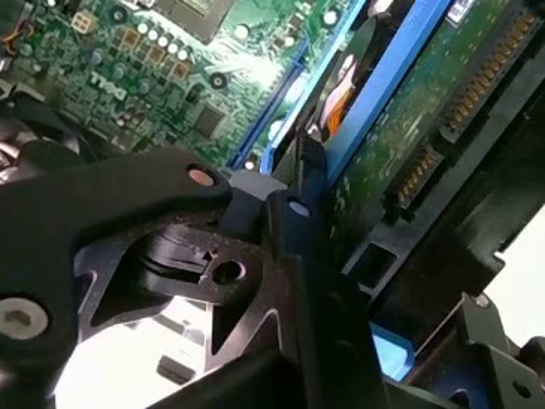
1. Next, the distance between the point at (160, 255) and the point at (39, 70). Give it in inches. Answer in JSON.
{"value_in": 13.8}
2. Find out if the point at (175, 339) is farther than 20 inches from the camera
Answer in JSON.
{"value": false}
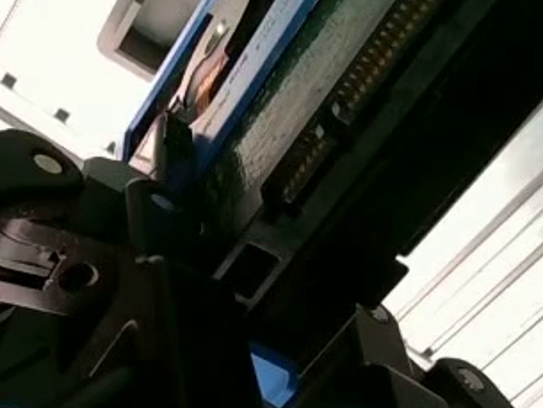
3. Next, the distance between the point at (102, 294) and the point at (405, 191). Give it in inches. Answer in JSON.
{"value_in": 2.1}
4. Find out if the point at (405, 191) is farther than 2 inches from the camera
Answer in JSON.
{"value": true}
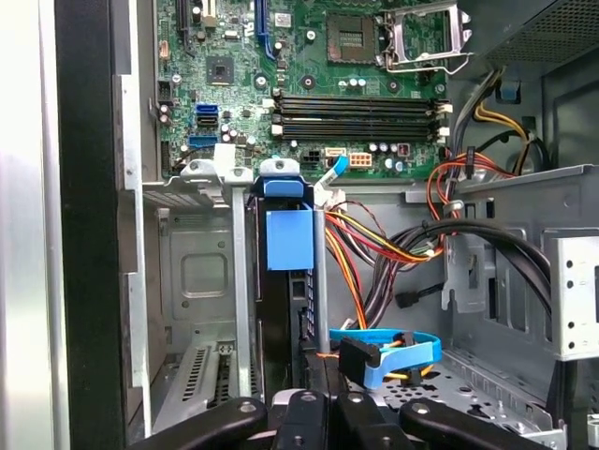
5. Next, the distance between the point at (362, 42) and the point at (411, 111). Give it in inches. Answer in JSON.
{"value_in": 2.9}
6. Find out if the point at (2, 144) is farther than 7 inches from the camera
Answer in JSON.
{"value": true}
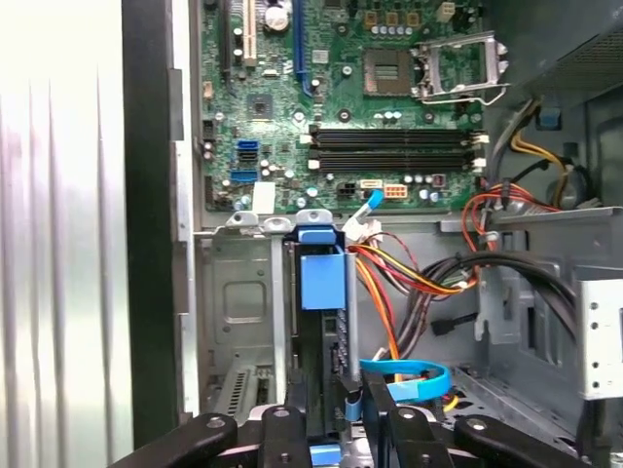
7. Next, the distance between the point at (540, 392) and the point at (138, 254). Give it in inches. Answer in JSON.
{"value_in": 11.4}
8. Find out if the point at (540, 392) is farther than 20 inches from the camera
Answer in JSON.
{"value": false}
